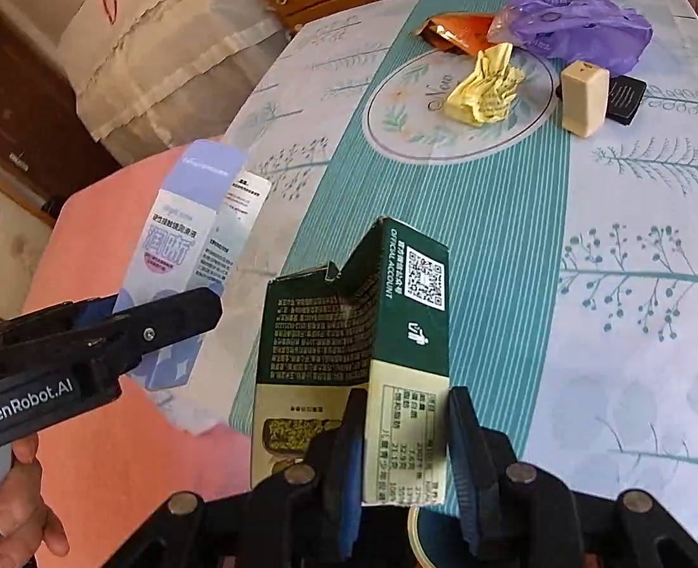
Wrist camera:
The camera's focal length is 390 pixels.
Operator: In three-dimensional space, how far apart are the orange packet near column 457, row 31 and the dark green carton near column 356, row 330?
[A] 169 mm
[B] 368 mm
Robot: [B]
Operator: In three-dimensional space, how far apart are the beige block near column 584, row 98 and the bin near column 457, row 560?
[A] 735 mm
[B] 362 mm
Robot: [A]
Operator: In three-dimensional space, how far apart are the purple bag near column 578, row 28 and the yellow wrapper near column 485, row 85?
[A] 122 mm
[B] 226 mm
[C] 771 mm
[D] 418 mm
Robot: [A]
